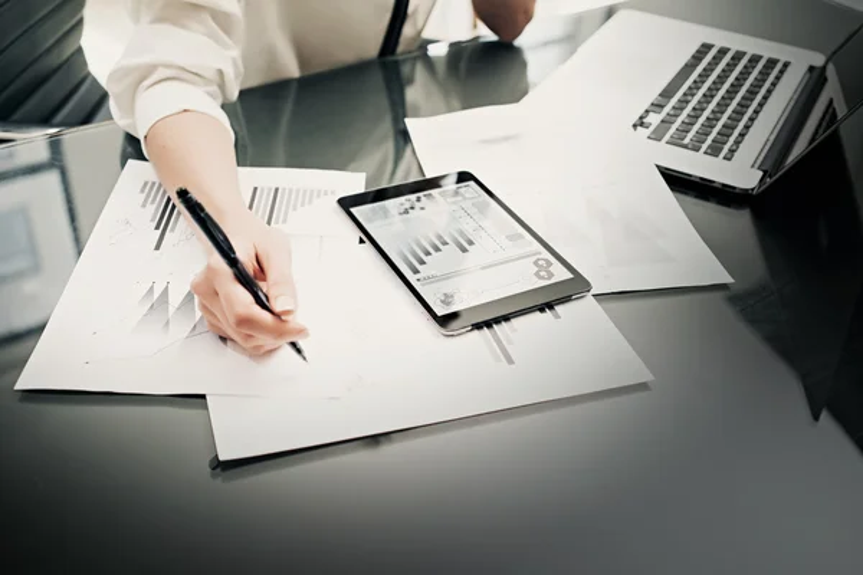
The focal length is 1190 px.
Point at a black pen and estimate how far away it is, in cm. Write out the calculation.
Location: (227, 253)
Endpoints: (180, 189), (307, 361)
Span in pixels = √((307 - 180)² + (361 - 189)²) = 214 px
True span ≈ 14.4 cm
Distance = focal length · true span / span in pixels = 1190 · 14.4 / 214 = 80.1 cm
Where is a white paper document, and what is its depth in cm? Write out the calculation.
Location: (414, 358)
Endpoints: (207, 397), (626, 345)
Span in pixels = √((626 - 207)² + (397 - 345)²) = 422 px
True span ≈ 27.9 cm
Distance = focal length · true span / span in pixels = 1190 · 27.9 / 422 = 78.7 cm
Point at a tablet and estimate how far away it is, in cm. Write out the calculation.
Location: (462, 252)
Endpoints: (344, 197), (580, 295)
Span in pixels = √((580 - 344)² + (295 - 197)²) = 256 px
True span ≈ 18.6 cm
Distance = focal length · true span / span in pixels = 1190 · 18.6 / 256 = 86.5 cm
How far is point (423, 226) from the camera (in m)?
0.89
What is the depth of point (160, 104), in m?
0.95
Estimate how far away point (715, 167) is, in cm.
97.0
